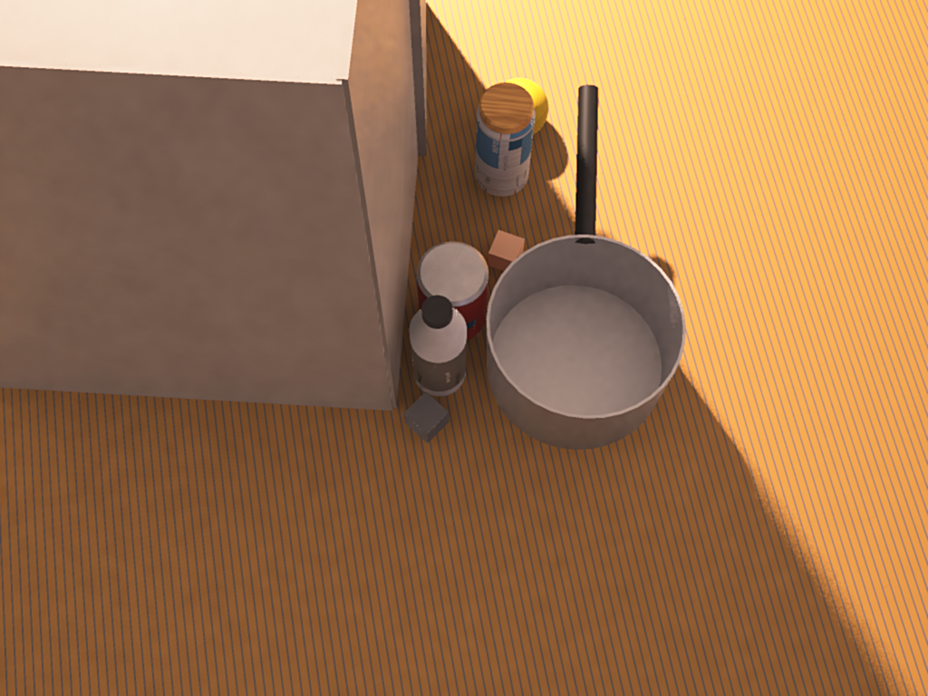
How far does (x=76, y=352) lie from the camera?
1133 millimetres

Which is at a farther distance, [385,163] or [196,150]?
[385,163]

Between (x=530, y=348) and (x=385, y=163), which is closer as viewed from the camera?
(x=385, y=163)

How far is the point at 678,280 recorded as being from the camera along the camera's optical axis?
130.0 cm

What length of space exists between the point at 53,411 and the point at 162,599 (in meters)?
0.241

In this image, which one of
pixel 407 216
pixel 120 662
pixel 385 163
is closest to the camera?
pixel 385 163

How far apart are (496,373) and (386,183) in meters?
0.275

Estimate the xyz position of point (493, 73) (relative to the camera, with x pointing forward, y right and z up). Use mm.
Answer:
(1401, 36, 333)

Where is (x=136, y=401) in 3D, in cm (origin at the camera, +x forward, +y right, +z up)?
(124.2, -35.3, -5.8)

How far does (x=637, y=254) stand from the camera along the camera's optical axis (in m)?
1.186

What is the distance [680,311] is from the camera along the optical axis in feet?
3.815

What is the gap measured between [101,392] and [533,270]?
19.01 inches

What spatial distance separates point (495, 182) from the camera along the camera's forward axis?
130.5 centimetres

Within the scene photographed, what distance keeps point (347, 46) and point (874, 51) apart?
945 millimetres

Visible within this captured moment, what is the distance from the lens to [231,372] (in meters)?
1.157

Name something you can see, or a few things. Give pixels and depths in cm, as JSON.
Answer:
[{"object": "pot", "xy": [583, 325], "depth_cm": 127.4}, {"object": "bottle", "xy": [439, 346], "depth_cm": 112.8}]

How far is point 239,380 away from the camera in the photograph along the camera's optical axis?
3.867 ft

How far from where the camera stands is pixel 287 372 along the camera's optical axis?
1.150 metres
